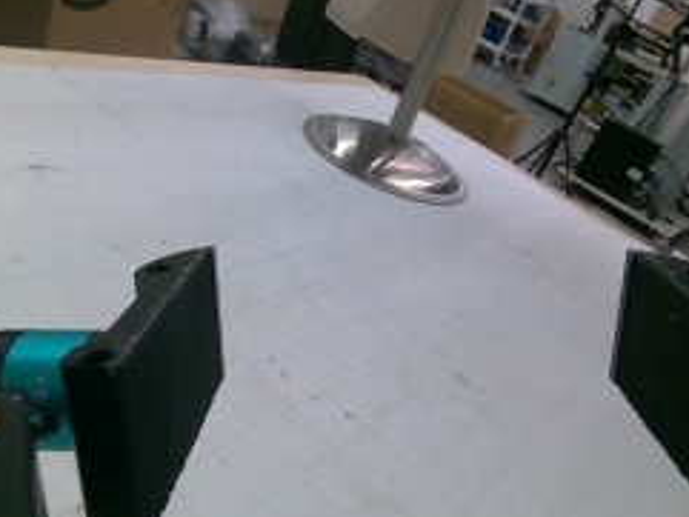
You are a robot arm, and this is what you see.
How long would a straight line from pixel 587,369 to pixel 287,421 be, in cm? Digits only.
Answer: 20.0
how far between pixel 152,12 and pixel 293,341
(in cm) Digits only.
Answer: 187.0
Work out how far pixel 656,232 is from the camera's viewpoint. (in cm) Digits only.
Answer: 300.4
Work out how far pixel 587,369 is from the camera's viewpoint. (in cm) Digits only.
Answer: 35.0
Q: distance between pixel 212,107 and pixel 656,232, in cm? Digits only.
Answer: 301.0
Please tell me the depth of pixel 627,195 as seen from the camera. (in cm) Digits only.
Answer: 310.9
